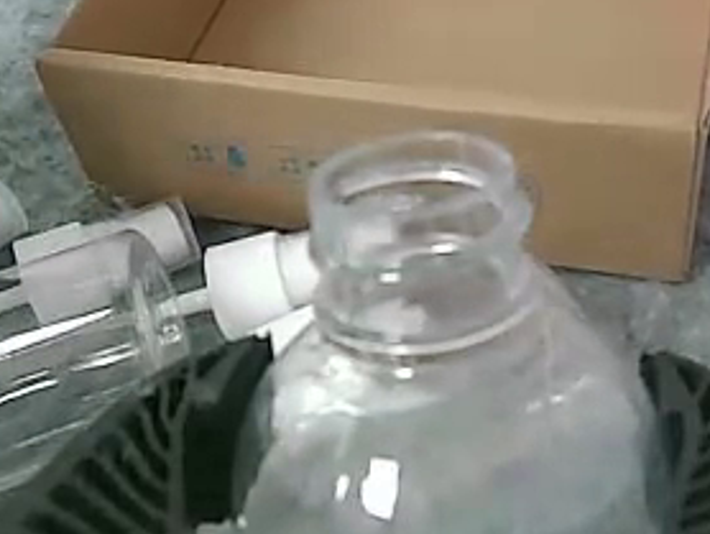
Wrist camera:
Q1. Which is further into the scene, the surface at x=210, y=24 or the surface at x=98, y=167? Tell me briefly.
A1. The surface at x=210, y=24 is further away.

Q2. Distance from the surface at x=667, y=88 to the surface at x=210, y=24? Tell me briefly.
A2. It comes to 5.5 inches.

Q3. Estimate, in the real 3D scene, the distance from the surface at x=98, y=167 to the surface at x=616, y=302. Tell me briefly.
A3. It comes to 5.3 inches.

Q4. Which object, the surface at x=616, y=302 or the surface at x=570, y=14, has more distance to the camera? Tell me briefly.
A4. It would be the surface at x=570, y=14.

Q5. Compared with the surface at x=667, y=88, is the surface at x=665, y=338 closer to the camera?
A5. yes

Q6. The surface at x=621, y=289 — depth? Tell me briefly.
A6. It's roughly 10.5 inches from the lens.

